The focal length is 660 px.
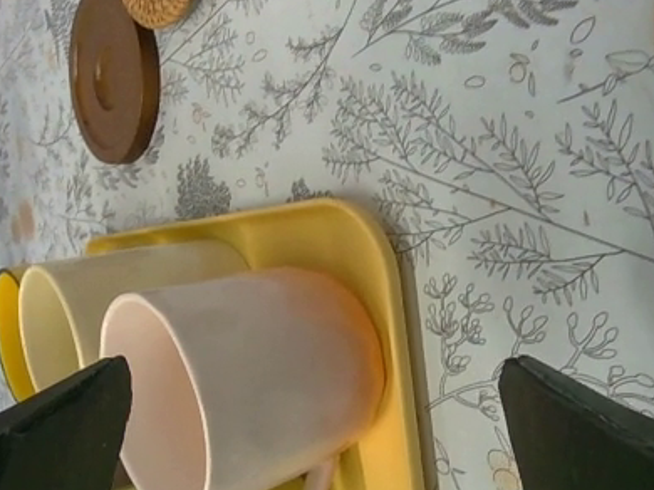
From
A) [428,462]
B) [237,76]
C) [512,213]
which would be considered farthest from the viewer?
[237,76]

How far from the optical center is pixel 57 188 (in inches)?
20.89

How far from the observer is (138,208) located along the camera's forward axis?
0.43 m

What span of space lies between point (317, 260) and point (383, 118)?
0.07 metres

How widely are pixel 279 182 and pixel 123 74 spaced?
152 mm

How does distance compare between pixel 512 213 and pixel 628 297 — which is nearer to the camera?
pixel 628 297

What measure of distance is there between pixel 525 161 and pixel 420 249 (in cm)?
5.5

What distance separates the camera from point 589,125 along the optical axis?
0.20 metres

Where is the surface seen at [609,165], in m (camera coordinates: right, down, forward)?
(0.083, -0.023, 0.194)

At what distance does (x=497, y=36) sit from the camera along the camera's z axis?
0.22m

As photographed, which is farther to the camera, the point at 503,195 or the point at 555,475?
the point at 503,195

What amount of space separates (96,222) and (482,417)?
0.34m

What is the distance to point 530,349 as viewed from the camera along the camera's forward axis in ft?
0.72

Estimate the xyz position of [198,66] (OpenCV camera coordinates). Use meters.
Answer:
(-0.068, -0.094, 0.351)

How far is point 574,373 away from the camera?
0.21 meters

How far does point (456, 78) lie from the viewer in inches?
9.08

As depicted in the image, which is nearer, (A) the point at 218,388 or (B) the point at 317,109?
(A) the point at 218,388

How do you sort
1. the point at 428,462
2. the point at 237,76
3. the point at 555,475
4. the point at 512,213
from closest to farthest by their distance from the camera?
the point at 555,475, the point at 512,213, the point at 428,462, the point at 237,76

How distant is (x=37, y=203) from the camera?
57.1 cm

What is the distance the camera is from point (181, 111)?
0.37m

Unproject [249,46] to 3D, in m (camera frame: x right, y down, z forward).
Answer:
(-0.037, -0.094, 0.317)

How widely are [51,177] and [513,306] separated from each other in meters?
0.43

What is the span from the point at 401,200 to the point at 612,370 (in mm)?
99
